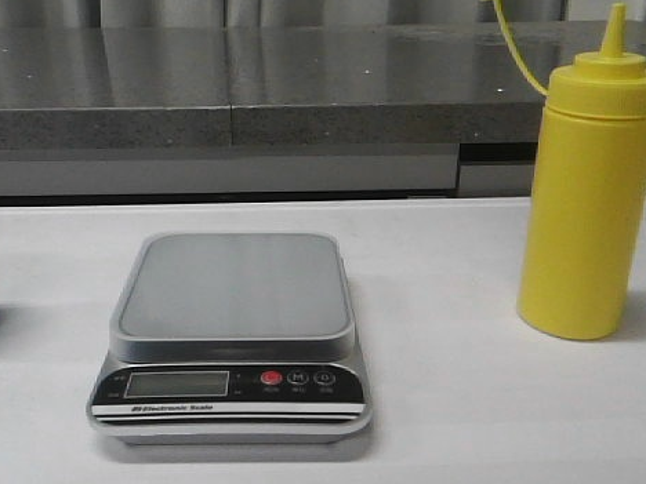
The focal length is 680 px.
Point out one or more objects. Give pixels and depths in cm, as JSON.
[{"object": "yellow squeeze bottle", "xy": [594, 157], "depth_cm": 38.9}, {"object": "silver digital kitchen scale", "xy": [217, 338], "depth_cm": 37.8}, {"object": "grey stone counter ledge", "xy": [347, 84], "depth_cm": 129.1}]
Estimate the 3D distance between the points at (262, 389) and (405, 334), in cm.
12.5
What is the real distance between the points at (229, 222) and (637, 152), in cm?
34.5
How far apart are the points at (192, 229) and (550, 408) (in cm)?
34.8
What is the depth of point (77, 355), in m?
0.425
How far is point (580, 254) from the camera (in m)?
0.413
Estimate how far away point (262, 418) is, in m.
0.337
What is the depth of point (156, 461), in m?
0.339
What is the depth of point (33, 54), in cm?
125.1
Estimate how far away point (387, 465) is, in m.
0.334
